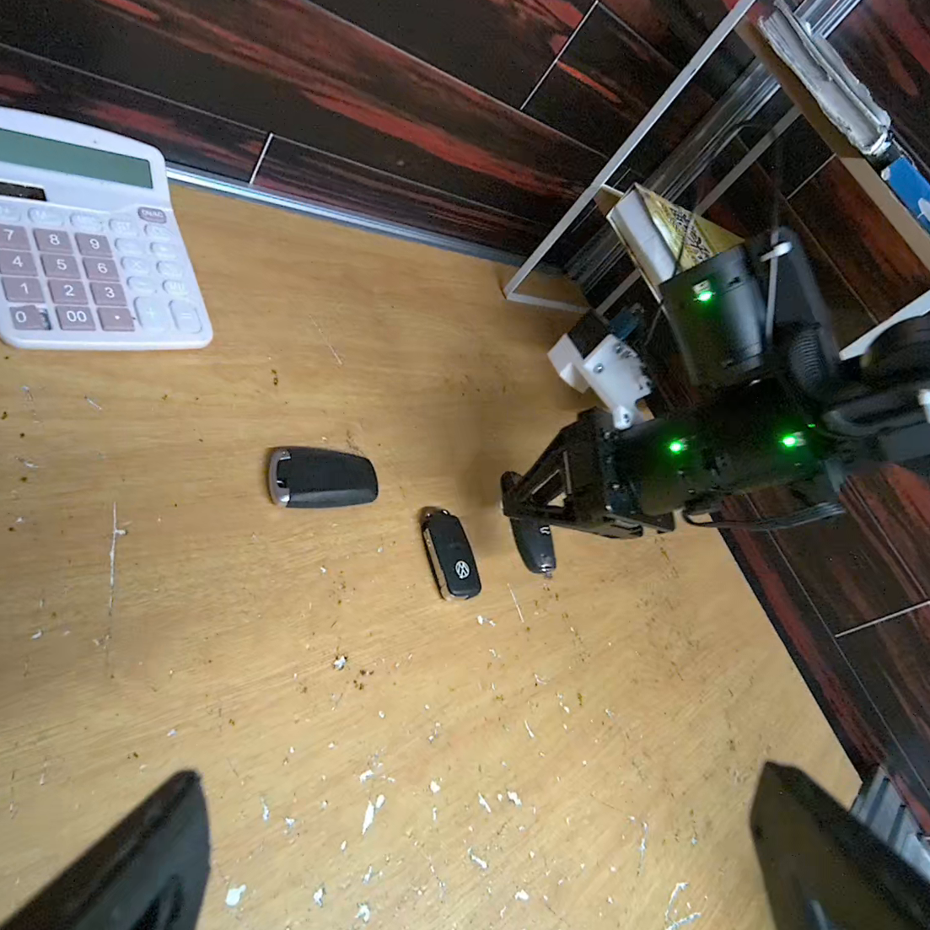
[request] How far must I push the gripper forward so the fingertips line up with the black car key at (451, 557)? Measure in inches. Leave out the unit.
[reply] 11.5
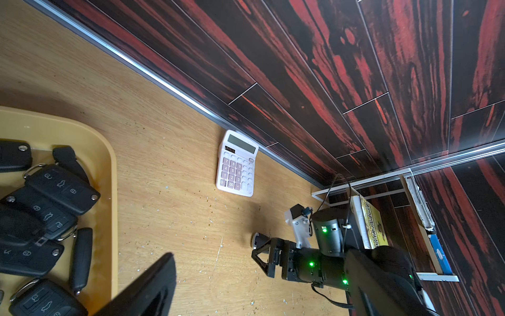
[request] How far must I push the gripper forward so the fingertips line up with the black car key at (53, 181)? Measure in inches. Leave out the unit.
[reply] 4.7
